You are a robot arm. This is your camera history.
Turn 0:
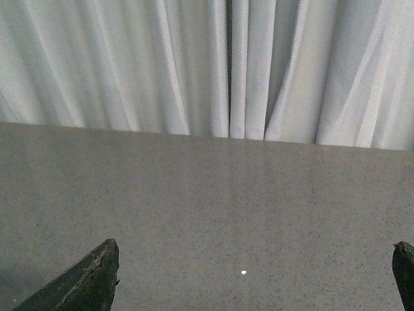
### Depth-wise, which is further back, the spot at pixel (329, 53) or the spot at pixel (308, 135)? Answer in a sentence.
That would be the spot at pixel (308, 135).

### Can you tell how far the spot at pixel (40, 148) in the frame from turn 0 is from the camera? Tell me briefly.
Roughly 70.7 cm.

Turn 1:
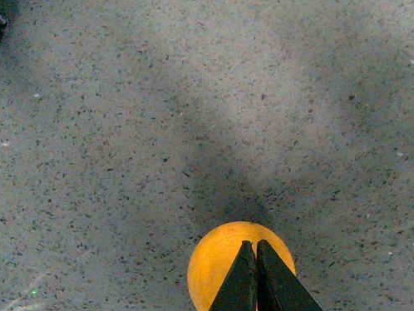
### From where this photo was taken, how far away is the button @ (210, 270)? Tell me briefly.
About 11.2 cm.

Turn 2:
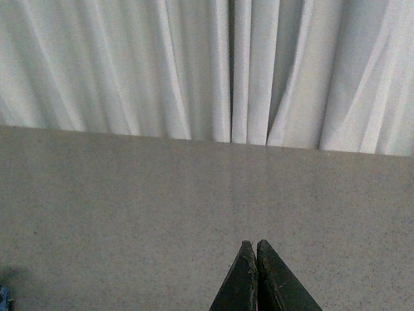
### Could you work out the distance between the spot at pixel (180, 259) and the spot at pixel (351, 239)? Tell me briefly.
Looks like 22.4 cm.

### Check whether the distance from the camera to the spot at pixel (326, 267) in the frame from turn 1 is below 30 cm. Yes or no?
Yes

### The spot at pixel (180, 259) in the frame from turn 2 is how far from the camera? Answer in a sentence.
The camera is 40.8 cm from the spot at pixel (180, 259) in the frame from turn 2.

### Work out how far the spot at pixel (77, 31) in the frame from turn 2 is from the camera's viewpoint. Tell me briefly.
67.3 cm, roughly.

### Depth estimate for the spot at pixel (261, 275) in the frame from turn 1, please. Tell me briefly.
8.1 cm from the camera.

